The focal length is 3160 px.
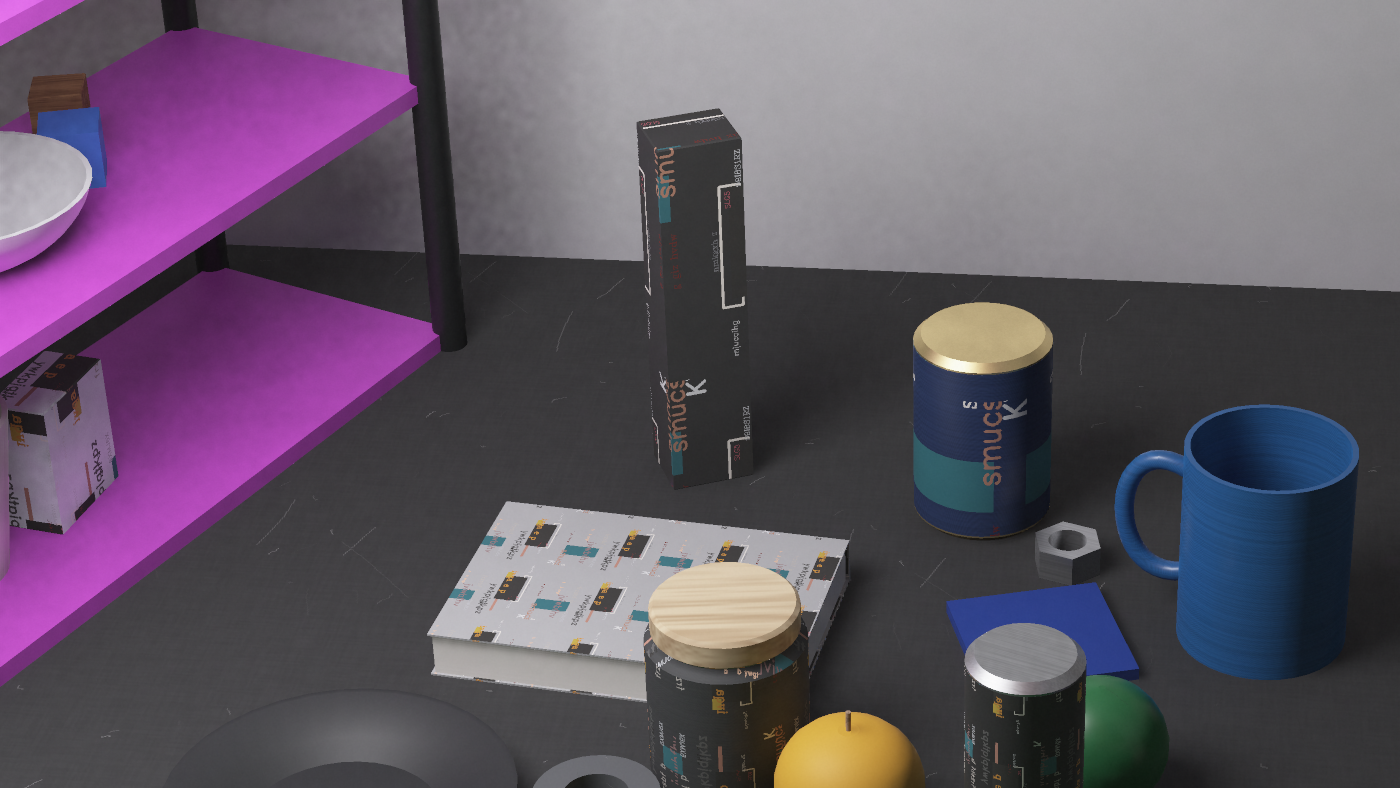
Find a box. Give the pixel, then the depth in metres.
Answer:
[696,296], 1.703 metres

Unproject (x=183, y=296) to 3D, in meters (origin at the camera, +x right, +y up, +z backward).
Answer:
(-0.320, 0.060, -1.957)

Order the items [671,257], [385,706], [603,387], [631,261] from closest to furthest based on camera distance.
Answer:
[385,706]
[671,257]
[603,387]
[631,261]

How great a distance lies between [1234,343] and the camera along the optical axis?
1.878 metres

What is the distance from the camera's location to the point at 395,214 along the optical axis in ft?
6.754

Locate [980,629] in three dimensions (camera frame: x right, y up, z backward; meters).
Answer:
(0.144, -0.121, -1.619)

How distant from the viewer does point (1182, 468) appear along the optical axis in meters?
1.587

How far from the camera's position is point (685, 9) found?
1.953 meters

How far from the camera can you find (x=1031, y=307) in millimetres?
1926

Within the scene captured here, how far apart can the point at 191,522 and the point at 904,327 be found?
45.4cm

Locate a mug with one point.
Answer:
(1257, 542)

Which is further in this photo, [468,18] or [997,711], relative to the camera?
[468,18]

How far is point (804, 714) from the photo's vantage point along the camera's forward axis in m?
1.499

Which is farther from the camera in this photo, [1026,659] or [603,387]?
[603,387]

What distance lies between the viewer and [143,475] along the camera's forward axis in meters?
1.774

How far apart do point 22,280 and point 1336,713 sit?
700 millimetres

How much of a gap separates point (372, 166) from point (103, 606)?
460 millimetres

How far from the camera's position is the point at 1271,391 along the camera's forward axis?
1.828 m

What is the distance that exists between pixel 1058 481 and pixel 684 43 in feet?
1.309
